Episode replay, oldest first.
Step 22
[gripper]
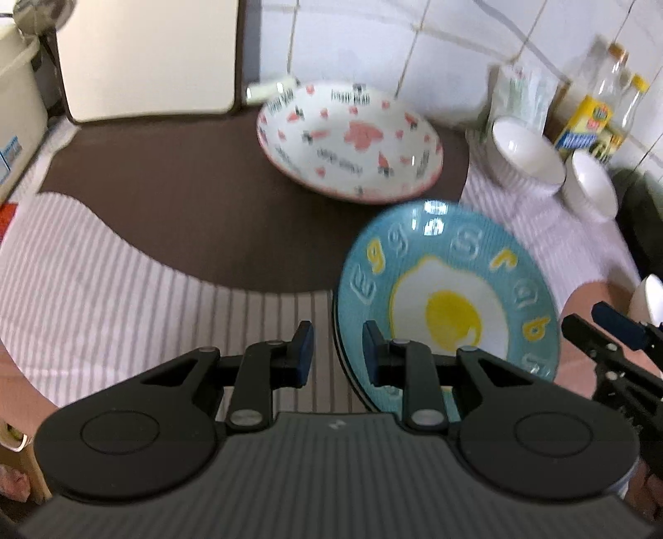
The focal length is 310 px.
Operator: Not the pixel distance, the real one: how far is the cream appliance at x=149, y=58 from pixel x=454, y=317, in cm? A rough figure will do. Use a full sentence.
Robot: Pixel x=454, y=317 lies at a distance from the cream appliance at x=149, y=58 of about 40 cm.
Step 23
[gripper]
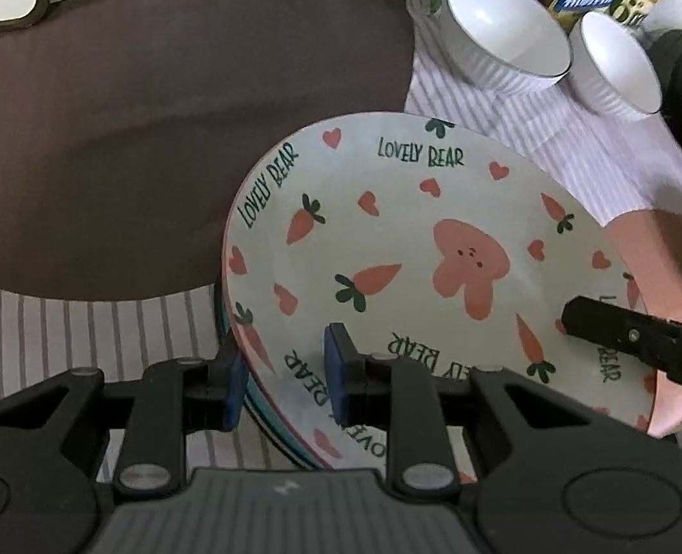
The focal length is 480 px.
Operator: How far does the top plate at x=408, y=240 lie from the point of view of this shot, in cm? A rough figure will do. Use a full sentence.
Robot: In this image, the depth of the top plate at x=408, y=240 is roughly 20 cm.
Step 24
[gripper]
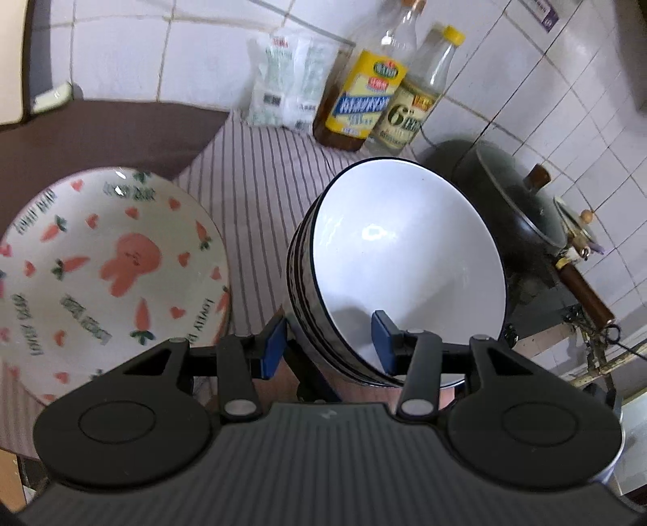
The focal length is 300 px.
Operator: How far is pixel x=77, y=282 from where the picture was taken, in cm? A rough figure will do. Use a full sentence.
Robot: From where the picture was taken, pixel x=77, y=282 is about 17 cm away.
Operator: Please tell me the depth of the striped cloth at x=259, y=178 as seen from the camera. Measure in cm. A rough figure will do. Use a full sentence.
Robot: The distance from the camera to the striped cloth at x=259, y=178 is 33 cm.
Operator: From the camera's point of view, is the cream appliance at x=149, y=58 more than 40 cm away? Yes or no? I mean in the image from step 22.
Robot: No
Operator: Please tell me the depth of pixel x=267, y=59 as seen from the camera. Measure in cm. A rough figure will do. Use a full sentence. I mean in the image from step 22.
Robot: The range from the camera to pixel x=267, y=59 is 32 cm.
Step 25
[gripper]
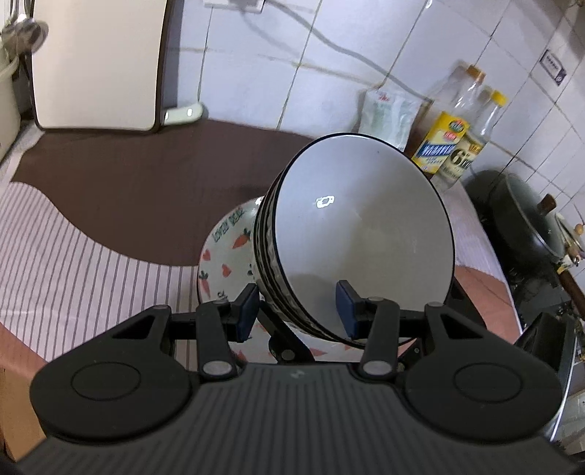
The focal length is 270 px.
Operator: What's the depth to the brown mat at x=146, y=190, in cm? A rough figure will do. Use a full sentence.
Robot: Measured from the camera, the brown mat at x=146, y=190 is 31 cm away.
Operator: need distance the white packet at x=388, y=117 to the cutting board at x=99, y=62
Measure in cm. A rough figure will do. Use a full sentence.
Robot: Going straight from the white packet at x=388, y=117 to the cutting board at x=99, y=62 covers 48 cm.
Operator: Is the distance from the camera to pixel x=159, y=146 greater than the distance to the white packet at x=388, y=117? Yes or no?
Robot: No
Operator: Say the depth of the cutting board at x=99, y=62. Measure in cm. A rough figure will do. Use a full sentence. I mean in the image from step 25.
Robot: Seen from the camera, the cutting board at x=99, y=62 lies at a depth of 27 cm.
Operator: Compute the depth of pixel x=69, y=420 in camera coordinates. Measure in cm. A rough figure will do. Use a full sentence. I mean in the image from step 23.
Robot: In camera coordinates, pixel x=69, y=420 has a depth of 7 cm.
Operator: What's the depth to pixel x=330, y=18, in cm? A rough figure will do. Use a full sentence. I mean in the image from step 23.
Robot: Along the camera's viewing axis, pixel x=330, y=18 is 35 cm out.
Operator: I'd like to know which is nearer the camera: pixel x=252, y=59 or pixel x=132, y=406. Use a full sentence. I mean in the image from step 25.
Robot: Pixel x=252, y=59 and pixel x=132, y=406 differ in depth, and the closer of them is pixel x=132, y=406.
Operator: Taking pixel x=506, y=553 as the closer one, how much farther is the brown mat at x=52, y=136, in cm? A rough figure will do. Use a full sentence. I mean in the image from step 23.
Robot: Along the optical axis, the brown mat at x=52, y=136 is offset behind pixel x=506, y=553 by 19 cm.
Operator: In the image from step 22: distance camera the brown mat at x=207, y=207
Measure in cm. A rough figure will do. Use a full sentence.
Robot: Measured from the camera, the brown mat at x=207, y=207 is 26 cm away.
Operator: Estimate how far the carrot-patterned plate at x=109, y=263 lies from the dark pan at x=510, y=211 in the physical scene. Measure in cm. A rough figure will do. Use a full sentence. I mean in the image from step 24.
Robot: The straight-line distance between the dark pan at x=510, y=211 and the carrot-patterned plate at x=109, y=263 is 47 cm.
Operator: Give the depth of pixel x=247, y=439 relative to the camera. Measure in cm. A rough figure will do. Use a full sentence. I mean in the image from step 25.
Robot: The camera is separated from pixel x=247, y=439 by 4 cm.
